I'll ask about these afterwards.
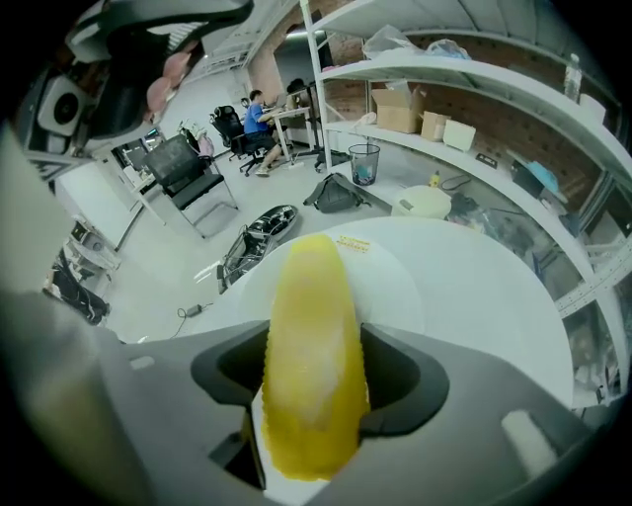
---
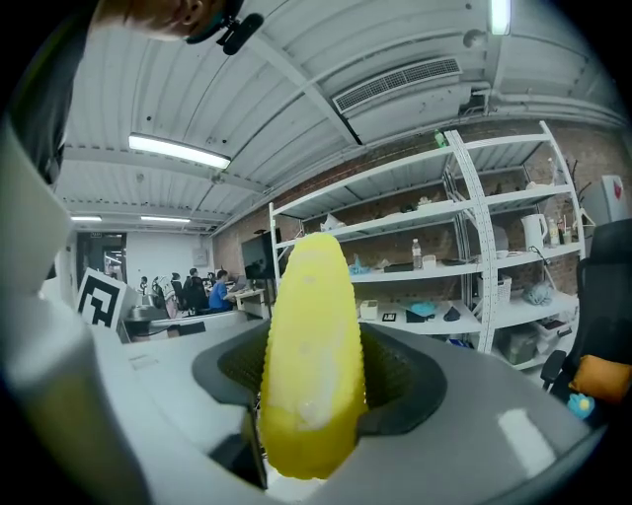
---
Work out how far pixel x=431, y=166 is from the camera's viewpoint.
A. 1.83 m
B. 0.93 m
B

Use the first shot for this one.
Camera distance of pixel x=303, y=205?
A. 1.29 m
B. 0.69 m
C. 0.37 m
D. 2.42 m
A

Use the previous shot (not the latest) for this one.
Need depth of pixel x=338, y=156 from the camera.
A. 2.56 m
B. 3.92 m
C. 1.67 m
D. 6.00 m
C

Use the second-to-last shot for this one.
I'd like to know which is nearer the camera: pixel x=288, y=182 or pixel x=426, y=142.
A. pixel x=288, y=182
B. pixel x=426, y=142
B

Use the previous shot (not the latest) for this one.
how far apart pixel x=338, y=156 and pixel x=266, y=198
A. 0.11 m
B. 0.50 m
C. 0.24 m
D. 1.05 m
D

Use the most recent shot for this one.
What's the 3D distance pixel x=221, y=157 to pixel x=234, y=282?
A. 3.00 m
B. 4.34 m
A

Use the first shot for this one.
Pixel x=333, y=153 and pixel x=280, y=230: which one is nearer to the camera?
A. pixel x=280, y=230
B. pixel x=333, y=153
A

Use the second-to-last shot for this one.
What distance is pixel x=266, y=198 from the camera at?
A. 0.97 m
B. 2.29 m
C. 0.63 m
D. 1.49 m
D

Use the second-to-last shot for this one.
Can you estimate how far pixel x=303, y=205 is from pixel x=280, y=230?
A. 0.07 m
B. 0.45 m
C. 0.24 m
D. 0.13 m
B

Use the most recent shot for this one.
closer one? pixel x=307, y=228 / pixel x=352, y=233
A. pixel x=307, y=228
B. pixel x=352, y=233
B

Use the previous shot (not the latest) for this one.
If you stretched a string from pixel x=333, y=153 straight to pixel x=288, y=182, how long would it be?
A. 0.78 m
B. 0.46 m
A

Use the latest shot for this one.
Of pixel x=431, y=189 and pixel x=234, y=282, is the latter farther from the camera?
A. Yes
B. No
A

